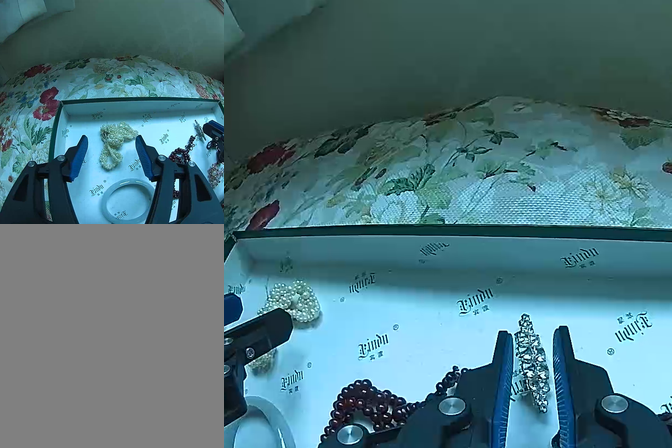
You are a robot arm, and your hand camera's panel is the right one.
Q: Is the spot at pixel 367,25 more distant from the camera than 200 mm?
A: yes
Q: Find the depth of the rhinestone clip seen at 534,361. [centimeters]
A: The rhinestone clip seen at 534,361 sits about 13.0 cm away.
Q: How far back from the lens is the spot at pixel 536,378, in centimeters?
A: Roughly 12.5 cm.
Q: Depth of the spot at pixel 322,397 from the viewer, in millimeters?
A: Depth: 154 mm.
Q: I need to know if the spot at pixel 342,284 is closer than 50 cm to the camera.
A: yes
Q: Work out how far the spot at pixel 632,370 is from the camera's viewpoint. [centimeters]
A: Depth: 11.7 cm.
